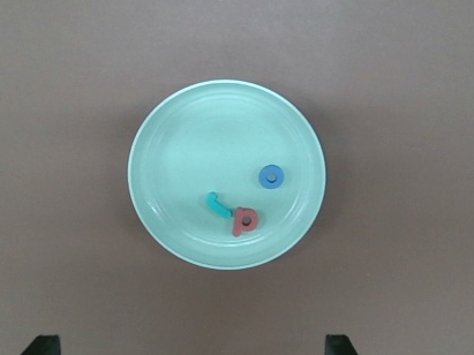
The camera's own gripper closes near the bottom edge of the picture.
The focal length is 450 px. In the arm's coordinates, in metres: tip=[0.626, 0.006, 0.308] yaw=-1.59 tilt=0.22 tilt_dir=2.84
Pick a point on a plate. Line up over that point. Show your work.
Plate: pixel (204, 144)
Spot straight below the gripper: (230, 147)
Gap right in the picture ≈ -0.027 m
Gap up in the picture ≈ 0.003 m
Picture right, in the arm's axes = (cos(yaw), sin(yaw)) = (cos(-1.59), sin(-1.59)) = (-0.019, -1.000)
Picture up, in the arm's axes = (-sin(yaw), cos(yaw)) = (1.000, -0.019)
Move = gap right × picture right + gap up × picture up = -0.027 × (-0.019, -1.000) + 0.003 × (1.000, -0.019) = (0.004, 0.027) m
Goal = tip + move = (0.626, 0.006) + (0.004, 0.027) = (0.630, 0.033) m
Length of the move = √(0.004² + 0.027²) = 0.027 m
Lined up before the move (within 0.02 m)? 0.027 ≥ 0.02, so no
